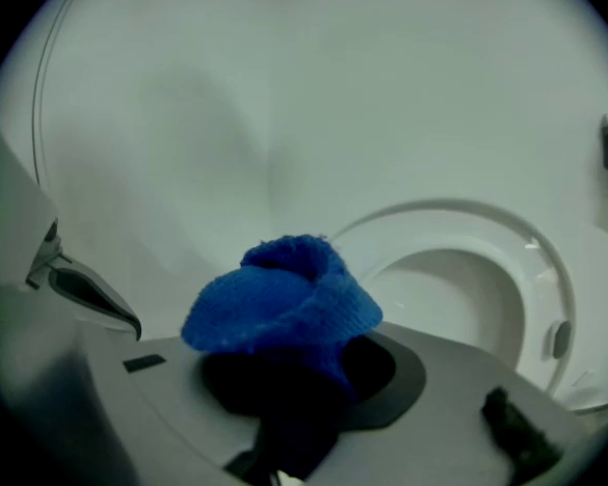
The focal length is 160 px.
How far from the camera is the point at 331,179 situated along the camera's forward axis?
426mm

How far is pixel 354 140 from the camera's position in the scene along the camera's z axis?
0.351 m

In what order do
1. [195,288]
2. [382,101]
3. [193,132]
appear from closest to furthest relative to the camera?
[382,101], [193,132], [195,288]

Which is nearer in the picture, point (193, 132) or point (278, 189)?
point (193, 132)

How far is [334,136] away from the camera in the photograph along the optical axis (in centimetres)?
38.3

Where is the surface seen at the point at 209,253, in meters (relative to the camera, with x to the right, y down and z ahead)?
(-0.317, 0.038, 0.488)

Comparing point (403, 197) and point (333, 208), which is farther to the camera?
point (333, 208)

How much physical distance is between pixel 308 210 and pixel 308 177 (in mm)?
107

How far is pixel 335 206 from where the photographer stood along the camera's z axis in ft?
1.443

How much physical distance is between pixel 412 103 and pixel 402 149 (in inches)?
4.65

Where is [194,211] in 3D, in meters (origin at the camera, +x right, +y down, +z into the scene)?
(-0.336, -0.094, 0.427)

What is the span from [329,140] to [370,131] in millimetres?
119

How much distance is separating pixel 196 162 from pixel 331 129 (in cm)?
40.8

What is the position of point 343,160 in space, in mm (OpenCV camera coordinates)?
(106, -226, 388)

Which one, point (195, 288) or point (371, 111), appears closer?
point (371, 111)

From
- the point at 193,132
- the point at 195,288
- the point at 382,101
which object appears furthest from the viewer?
the point at 195,288

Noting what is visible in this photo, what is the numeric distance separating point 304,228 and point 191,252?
0.375 meters

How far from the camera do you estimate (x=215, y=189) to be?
457 mm

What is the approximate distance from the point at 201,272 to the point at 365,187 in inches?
22.31

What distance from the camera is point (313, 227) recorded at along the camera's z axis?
0.510m

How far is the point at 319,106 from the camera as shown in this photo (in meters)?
0.380

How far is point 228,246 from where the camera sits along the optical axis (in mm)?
535

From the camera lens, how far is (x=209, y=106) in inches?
13.91
